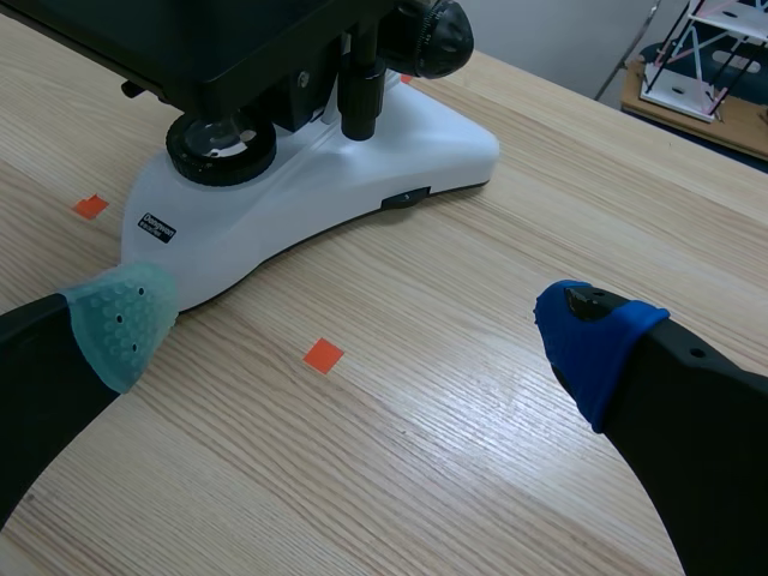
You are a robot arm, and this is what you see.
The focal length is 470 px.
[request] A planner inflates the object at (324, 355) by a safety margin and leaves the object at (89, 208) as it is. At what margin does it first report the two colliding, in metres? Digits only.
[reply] 0.197
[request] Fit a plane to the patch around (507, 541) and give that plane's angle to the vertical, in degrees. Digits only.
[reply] 90
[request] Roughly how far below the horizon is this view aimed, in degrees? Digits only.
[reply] 58
